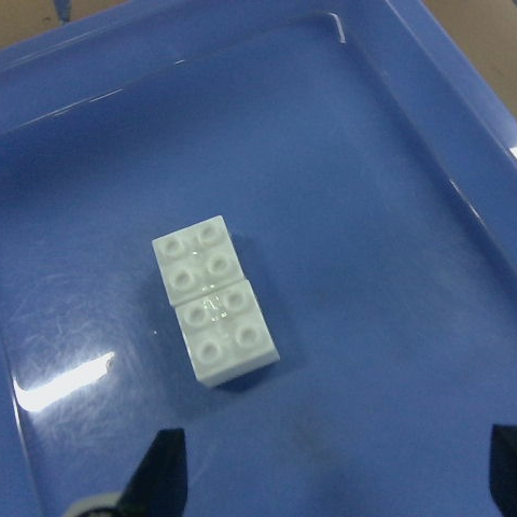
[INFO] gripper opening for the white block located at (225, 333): 3.2 cm.
